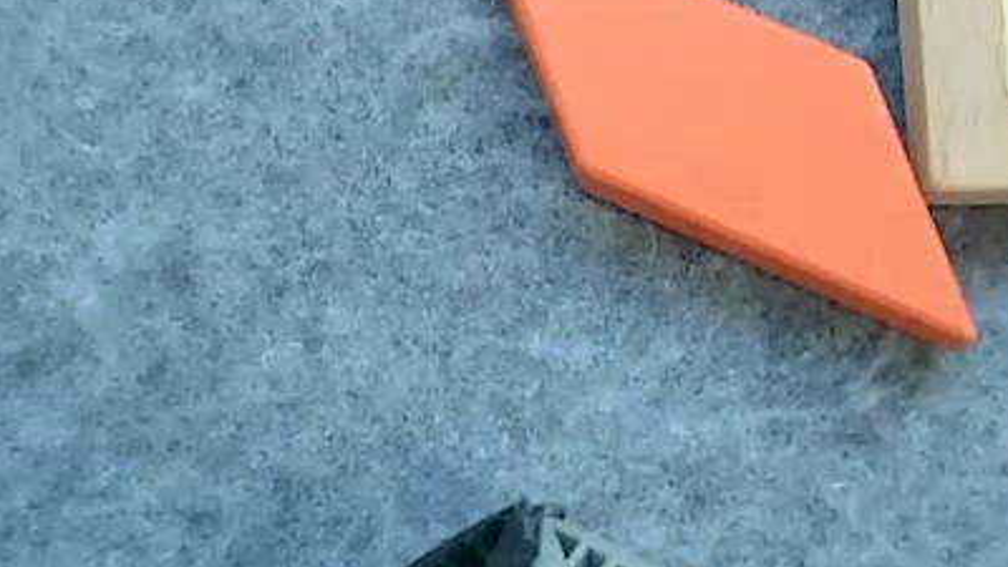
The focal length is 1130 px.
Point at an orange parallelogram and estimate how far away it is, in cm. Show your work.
Location: (727, 124)
Edges: (680, 232), (772, 21)
Size in pixels = √((772 − 680)² + (232 − 21)²) = 230 px
True size ≈ 2.7 cm
Depth = focal length × true size / size in pixels = 1130 × 2.7 / 230 = 13.3 cm
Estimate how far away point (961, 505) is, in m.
0.130
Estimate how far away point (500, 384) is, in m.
0.133
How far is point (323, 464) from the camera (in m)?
0.132
